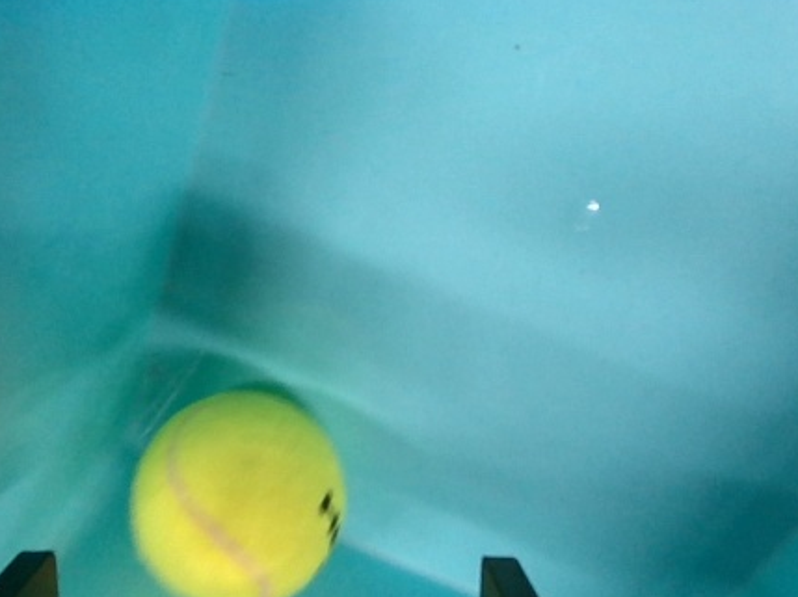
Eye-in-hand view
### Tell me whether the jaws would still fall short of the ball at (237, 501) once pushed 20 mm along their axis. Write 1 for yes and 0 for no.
1

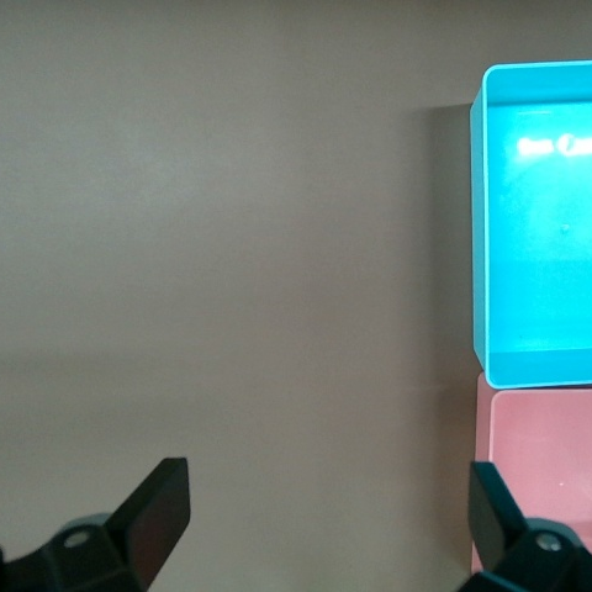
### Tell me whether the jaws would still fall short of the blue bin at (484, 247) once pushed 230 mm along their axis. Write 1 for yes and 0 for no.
1

